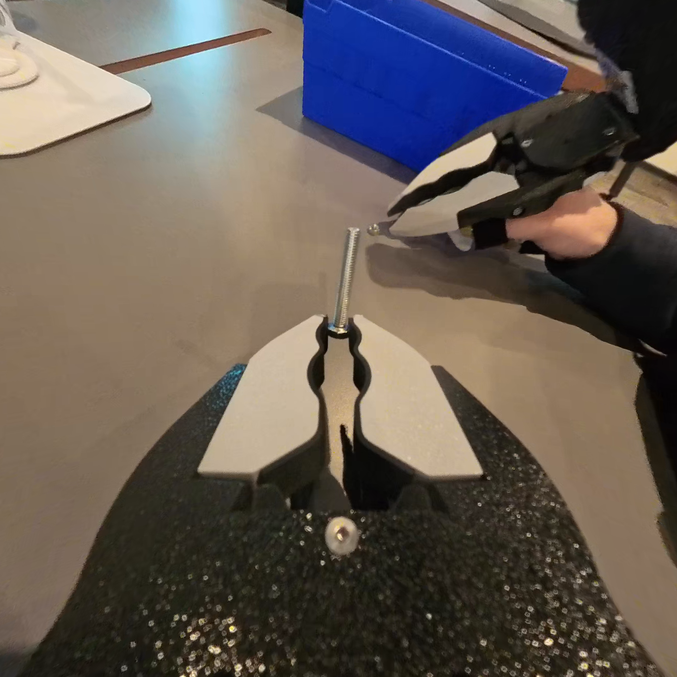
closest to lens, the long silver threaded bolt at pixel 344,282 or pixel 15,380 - the long silver threaded bolt at pixel 344,282
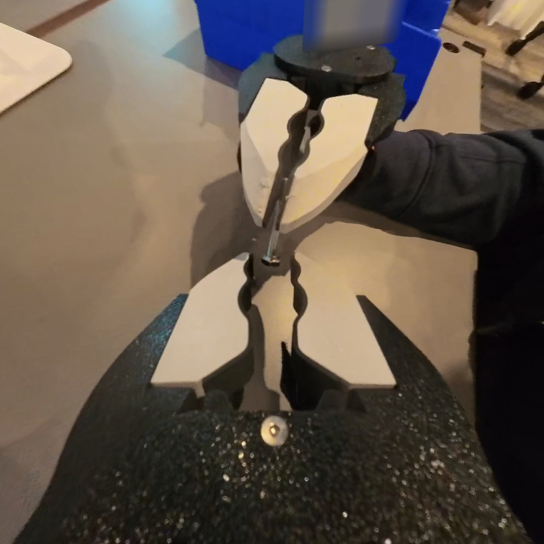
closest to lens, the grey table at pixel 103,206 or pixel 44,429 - pixel 44,429
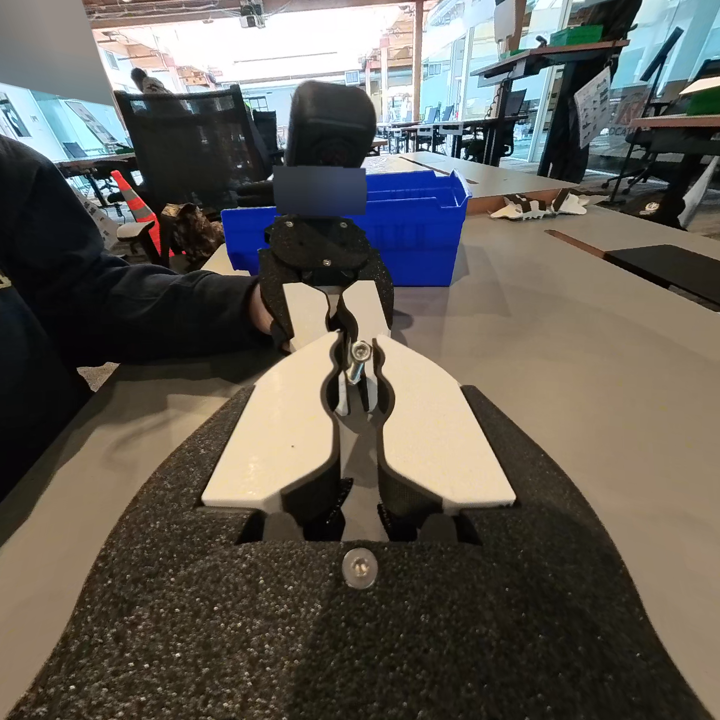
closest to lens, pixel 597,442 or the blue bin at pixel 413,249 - pixel 597,442
